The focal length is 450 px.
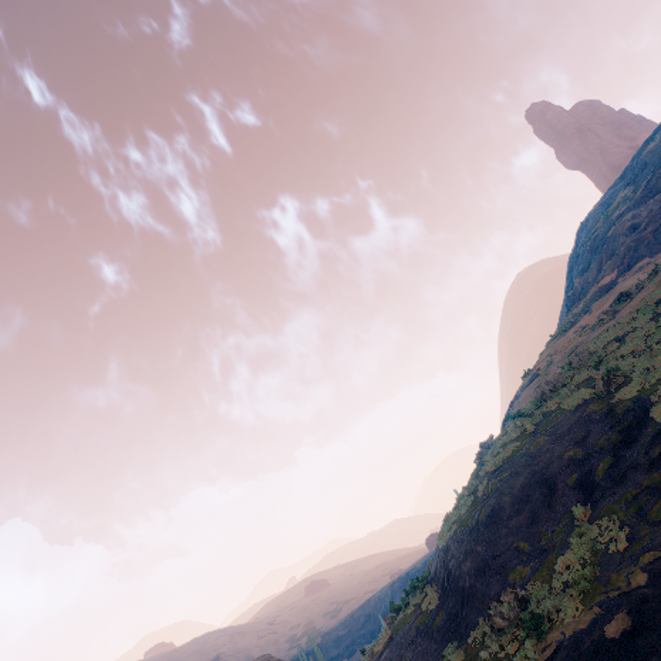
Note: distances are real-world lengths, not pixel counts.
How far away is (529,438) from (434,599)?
20.9 feet

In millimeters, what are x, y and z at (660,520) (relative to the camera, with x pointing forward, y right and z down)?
(9736, 7054, 4049)

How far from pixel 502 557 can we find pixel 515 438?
5341 millimetres

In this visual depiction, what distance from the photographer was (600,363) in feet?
59.2

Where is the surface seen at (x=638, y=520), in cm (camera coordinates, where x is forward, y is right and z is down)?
(1025, 694, 426)

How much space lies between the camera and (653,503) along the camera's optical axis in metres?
10.2

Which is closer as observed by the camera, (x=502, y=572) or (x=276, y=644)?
(x=502, y=572)

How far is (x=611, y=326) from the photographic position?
2261 cm

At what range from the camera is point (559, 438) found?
15.1 meters

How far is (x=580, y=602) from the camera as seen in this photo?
9.74 metres

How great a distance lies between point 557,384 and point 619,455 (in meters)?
6.39

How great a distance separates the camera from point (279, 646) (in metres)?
71.1

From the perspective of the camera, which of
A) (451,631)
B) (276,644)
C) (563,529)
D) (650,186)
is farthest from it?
(276,644)

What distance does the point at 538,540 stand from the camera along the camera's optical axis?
41.7 feet

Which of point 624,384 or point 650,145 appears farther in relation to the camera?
point 650,145

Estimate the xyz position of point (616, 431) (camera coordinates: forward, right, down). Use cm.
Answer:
(1319, 832, 291)

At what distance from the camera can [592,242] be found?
44.4 m

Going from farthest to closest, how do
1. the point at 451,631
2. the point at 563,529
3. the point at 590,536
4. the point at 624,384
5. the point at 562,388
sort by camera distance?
1. the point at 562,388
2. the point at 624,384
3. the point at 451,631
4. the point at 563,529
5. the point at 590,536

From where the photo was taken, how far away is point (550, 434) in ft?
51.6

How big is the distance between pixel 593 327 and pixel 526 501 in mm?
16969

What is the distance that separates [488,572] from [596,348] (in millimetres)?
11186

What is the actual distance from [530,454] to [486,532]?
309 centimetres

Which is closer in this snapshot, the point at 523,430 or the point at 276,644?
the point at 523,430
